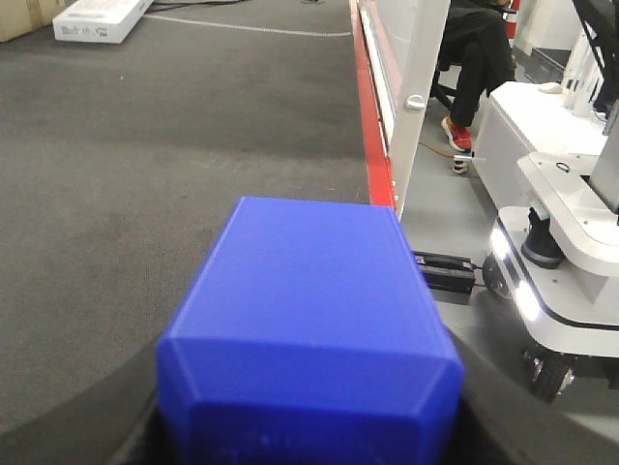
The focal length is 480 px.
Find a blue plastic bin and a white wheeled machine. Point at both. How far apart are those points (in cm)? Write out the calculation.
Blue plastic bin: at (309, 310), depth ≈ 8.4 cm
White wheeled machine: at (566, 253), depth ≈ 109.0 cm
Difference in the image plane ≈ 58.6 cm
Depth difference = 109.0 − 8.4 = 100.6 cm
Straight-line distance = √(difference in the image plane² + depth difference²) = √(58.6² + 100.6²) = 116.4 cm
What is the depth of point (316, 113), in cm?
84.2
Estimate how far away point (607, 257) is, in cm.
102.1
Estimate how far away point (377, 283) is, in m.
0.093
